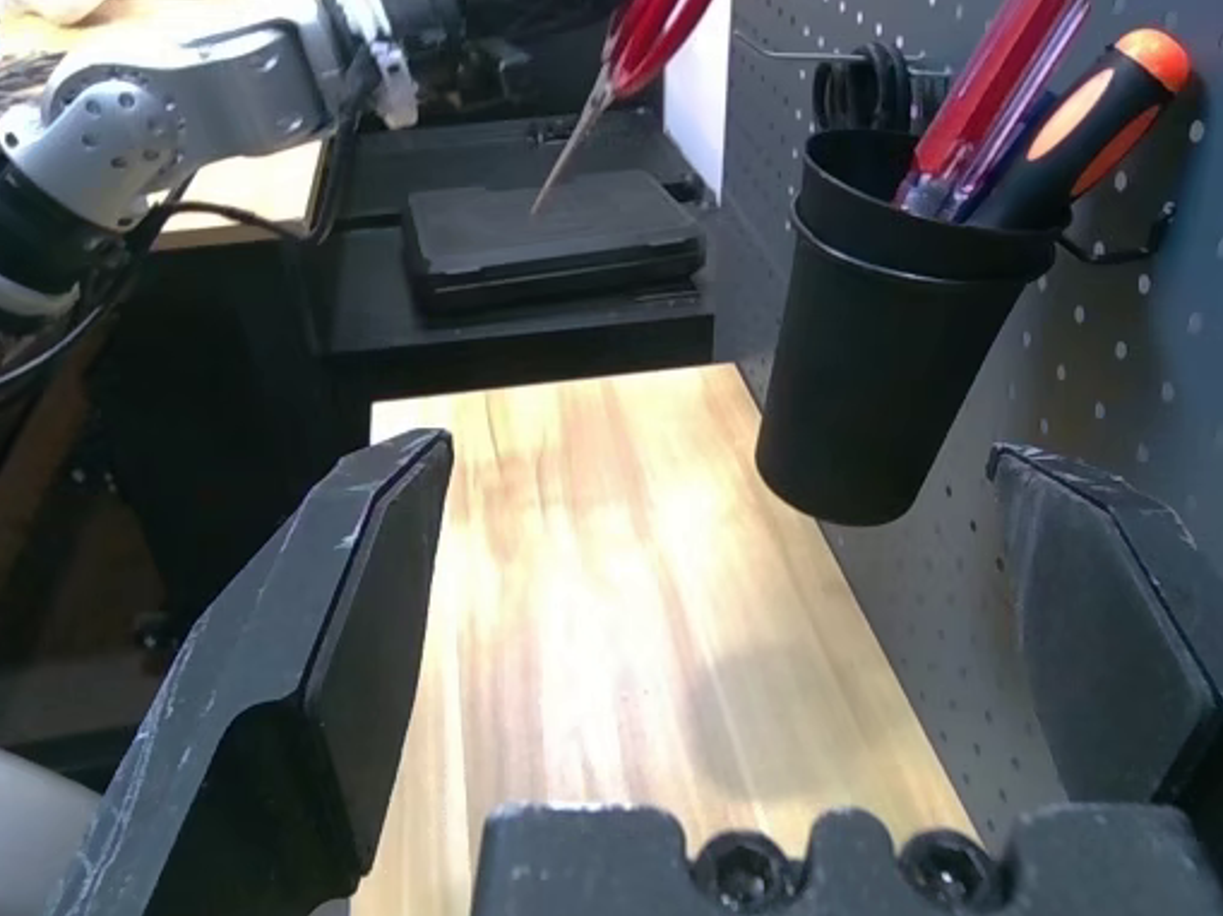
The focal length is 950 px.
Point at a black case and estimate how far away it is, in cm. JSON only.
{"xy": [551, 241], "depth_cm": 106.6}
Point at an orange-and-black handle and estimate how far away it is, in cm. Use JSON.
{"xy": [1106, 116], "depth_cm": 25.9}
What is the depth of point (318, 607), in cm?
8.5
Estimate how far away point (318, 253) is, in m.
1.163
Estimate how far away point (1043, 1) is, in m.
0.256
